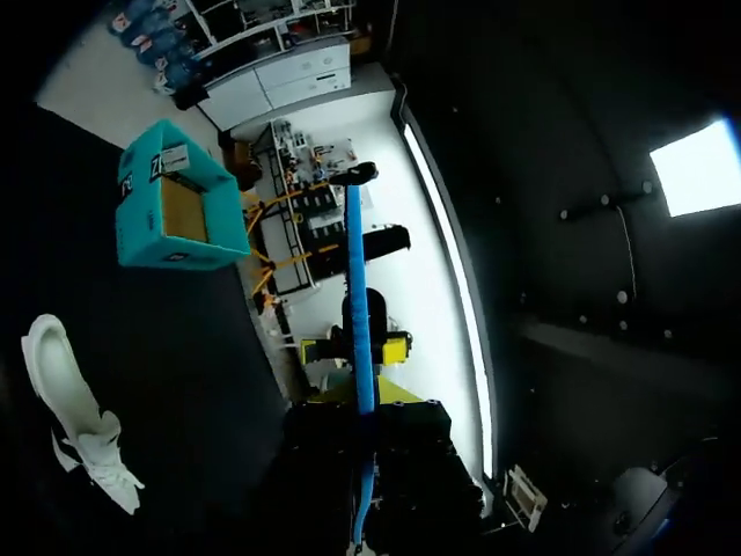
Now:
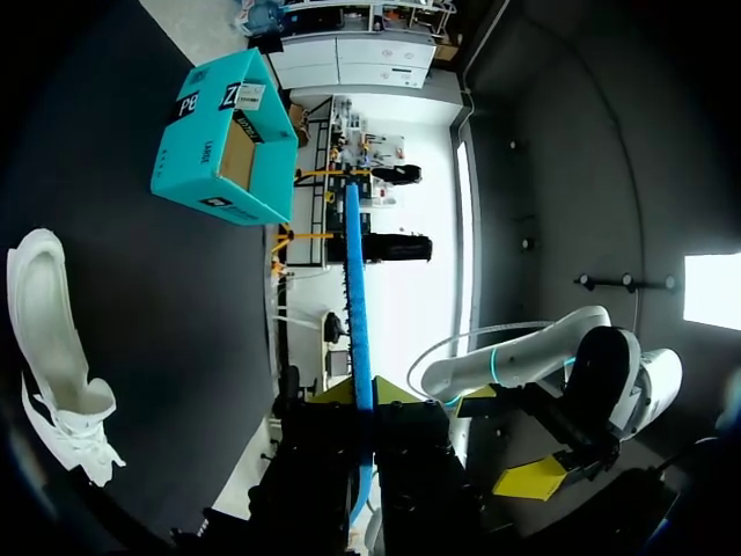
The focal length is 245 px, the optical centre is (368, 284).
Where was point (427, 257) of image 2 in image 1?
[407, 244]
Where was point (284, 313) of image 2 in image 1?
[291, 340]
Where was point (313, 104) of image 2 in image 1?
[255, 136]
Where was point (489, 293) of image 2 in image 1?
[479, 259]
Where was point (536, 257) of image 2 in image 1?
[513, 209]
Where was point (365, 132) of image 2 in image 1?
[312, 146]
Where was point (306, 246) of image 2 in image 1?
[291, 271]
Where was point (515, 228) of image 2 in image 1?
[484, 189]
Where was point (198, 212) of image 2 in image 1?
[169, 270]
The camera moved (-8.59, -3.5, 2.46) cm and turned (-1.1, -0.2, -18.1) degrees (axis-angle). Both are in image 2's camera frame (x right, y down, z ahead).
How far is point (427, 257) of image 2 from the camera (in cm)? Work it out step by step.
Match in image 1: (407, 244)
Lens distortion: small
Corrected for the turn = (407, 244) rotated by (1.1, 0.2, 18.1) degrees = (419, 254)
Parallax in x = 419 - 427 = -8 px, too small to triangulate
Estimated depth ≈ 238.2 cm
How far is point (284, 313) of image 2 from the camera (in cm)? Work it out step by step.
Match in image 1: (291, 340)
Lens distortion: small
Corrected for the turn = (291, 340) rotated by (1.1, 0.2, 18.1) degrees = (279, 309)
Parallax in x = 279 - 284 = -5 px, too small to triangulate
Estimated depth ≈ 314.7 cm
